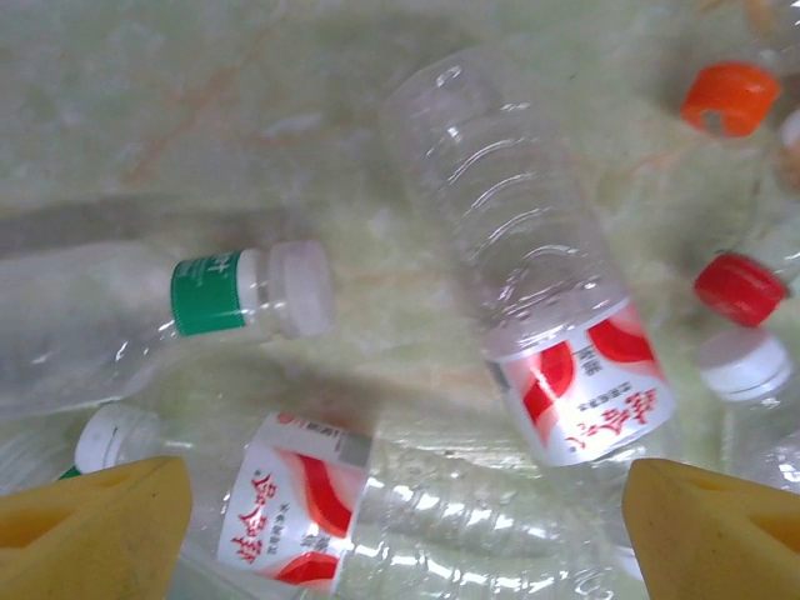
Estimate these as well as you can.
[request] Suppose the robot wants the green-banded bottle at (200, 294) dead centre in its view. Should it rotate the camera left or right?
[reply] Left.
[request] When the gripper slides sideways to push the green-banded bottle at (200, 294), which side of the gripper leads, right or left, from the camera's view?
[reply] Left.
